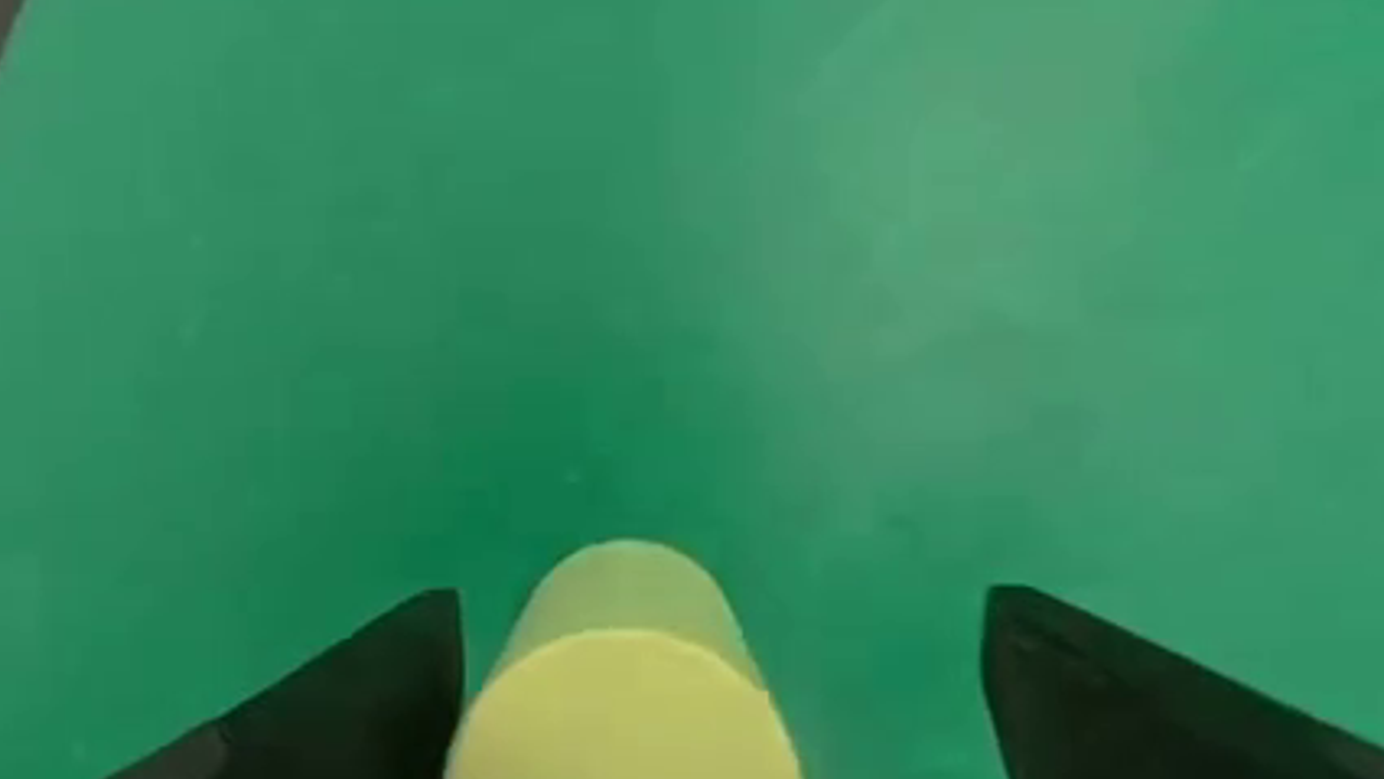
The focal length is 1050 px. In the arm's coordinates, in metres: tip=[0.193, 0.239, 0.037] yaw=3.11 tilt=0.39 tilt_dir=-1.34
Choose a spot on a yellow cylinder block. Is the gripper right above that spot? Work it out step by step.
Yellow cylinder block: pixel (620, 764)
Where the gripper would land: (719, 624)
Gap right in the image ≈ -0.007 m
Gap up in the image ≈ -0.006 m
Image right, in the arm's axes = (cos(yaw), sin(yaw)) = (cos(3.11), sin(3.11)) = (-1.000, 0.032)
Image up, in the arm's axes = (-sin(yaw), cos(yaw)) = (-0.032, -1.000)
Move = gap right × image right + gap up × image up = -0.007 × (-1.000, 0.032) + (-0.006) × (-0.032, -1.000) = (0.007, 0.006) m
Goal = tip + move = (0.193, 0.239) + (0.007, 0.006) = (0.200, 0.245) m
Length of the move = √(0.007² + 0.006²) = 0.009 m
Lined up (within 0.02 m)? 0.009 < 0.02, so yes
